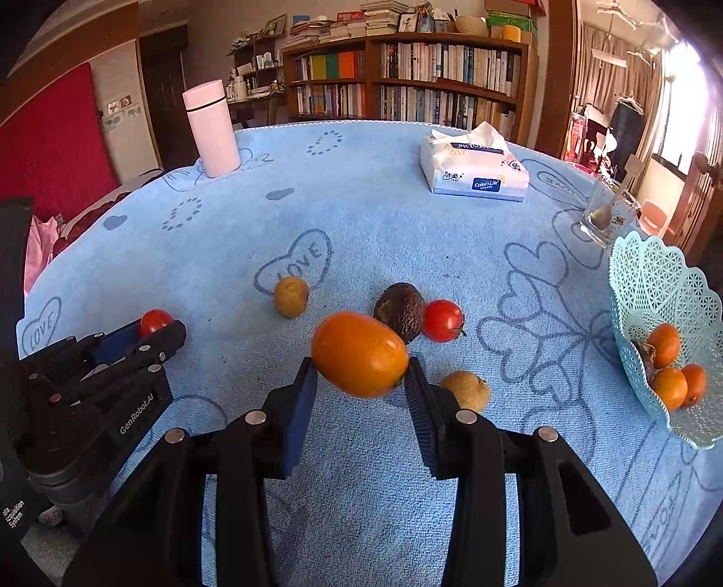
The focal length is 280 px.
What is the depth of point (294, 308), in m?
0.180
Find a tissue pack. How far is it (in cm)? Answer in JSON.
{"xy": [475, 170], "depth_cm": 27.0}
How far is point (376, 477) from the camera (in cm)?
11.9
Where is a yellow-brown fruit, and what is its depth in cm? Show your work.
Position in the image: (291, 297)
Edge pixels: (287, 317), (294, 276)
Span in the image = sqrt((294 - 287)^2 + (317 - 276)^2) = 42 px
Actual span: about 2.9 cm
Distance from the camera = focal length * actual span / span in the image = 280 * 2.9 / 42 = 19.3 cm
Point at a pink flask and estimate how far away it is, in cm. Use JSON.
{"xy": [213, 128], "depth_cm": 32.0}
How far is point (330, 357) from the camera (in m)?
0.104
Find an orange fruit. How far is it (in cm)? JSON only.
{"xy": [359, 355], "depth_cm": 10.2}
